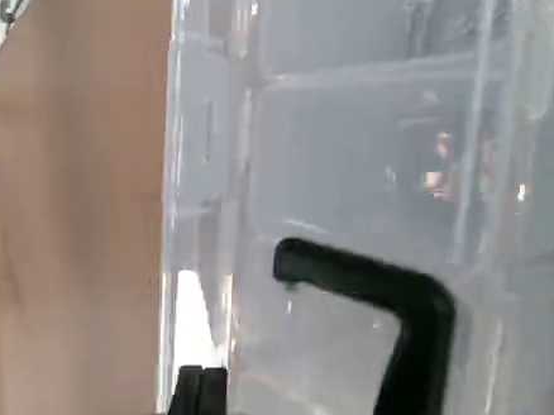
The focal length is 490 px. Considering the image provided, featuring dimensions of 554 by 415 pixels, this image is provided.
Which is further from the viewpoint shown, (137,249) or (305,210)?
(137,249)

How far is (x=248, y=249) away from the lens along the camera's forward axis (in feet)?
0.95

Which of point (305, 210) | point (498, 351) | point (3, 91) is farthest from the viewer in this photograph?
point (3, 91)

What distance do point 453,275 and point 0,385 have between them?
0.80m

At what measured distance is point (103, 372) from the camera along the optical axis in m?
0.49

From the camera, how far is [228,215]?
0.29 meters

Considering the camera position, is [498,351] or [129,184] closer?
[498,351]

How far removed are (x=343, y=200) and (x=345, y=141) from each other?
0.095 feet

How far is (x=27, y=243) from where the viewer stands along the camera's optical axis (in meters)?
0.64

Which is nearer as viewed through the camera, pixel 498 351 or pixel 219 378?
pixel 219 378

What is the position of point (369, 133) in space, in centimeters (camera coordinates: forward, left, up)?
(23.4, -4.3, 3.5)

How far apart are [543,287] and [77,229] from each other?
1.516 feet

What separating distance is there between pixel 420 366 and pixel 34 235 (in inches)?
23.22

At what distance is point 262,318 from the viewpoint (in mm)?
284

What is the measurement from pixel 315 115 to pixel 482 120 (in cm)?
8.5

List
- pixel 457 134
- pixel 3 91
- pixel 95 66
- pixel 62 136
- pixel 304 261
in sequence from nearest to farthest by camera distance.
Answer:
pixel 457 134 → pixel 304 261 → pixel 95 66 → pixel 62 136 → pixel 3 91

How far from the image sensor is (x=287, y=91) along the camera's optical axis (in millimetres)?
269

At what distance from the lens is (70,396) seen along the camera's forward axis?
1.819ft

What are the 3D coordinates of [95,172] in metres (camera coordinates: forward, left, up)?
(0.484, 0.185, 0.035)

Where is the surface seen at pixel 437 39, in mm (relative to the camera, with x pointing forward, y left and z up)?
(210, -66, 70)

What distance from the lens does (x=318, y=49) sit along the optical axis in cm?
25.6

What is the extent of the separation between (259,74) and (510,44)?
0.443 feet

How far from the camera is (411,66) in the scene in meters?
0.22
